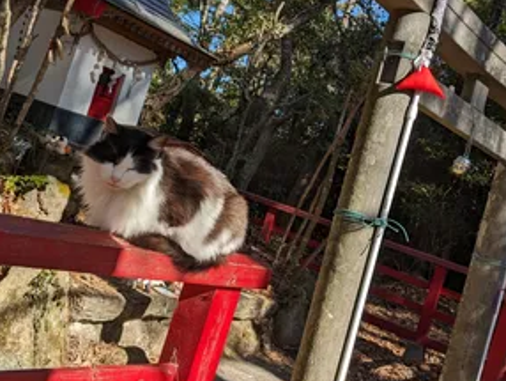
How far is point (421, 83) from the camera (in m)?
3.137
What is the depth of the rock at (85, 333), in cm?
449.2
